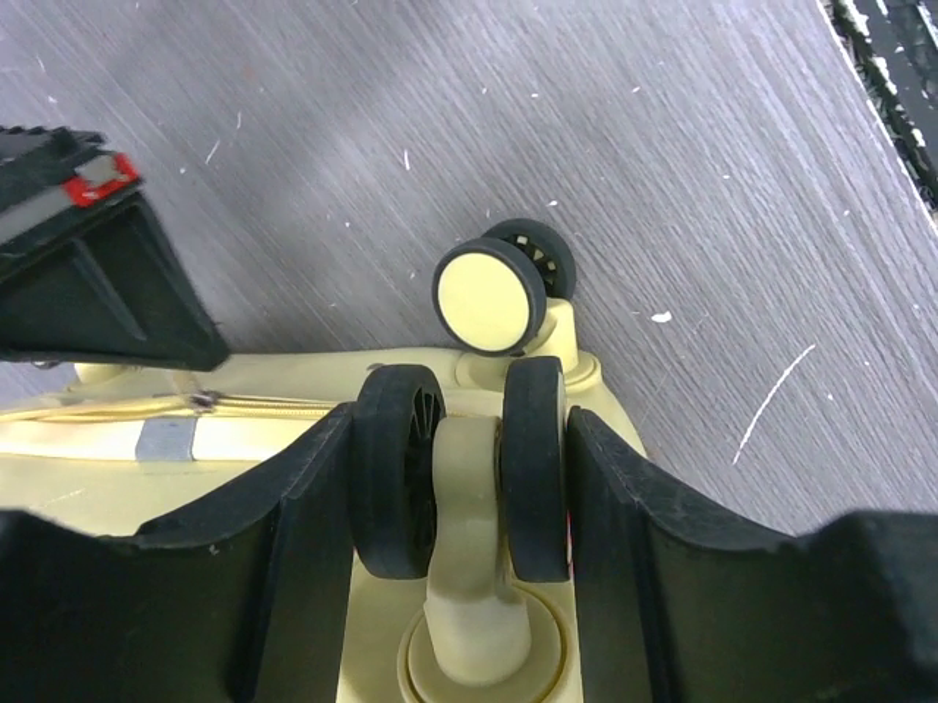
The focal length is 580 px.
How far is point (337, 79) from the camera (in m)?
0.28
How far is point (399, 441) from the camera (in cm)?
12.8
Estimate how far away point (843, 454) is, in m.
0.30
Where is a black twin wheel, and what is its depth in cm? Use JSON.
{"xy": [396, 467], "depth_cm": 12.6}
